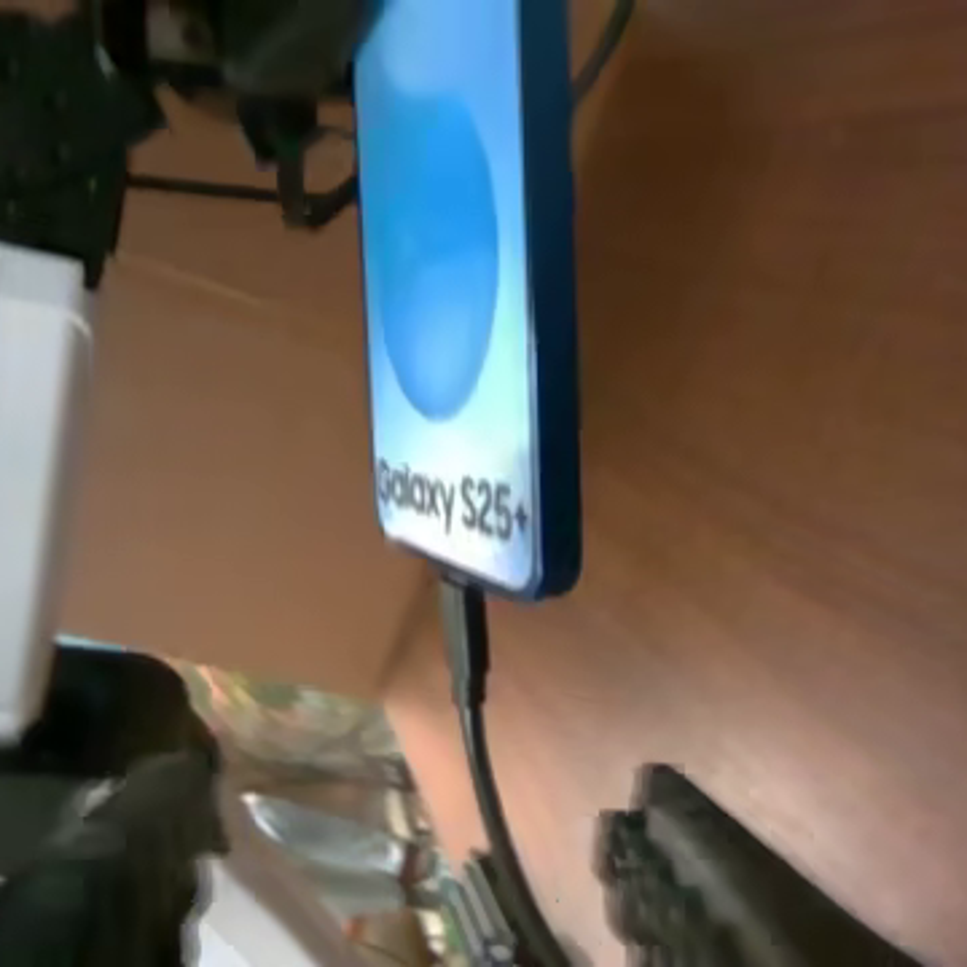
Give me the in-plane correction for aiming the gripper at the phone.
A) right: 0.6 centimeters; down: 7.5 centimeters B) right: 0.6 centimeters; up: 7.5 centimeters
B) right: 0.6 centimeters; up: 7.5 centimeters

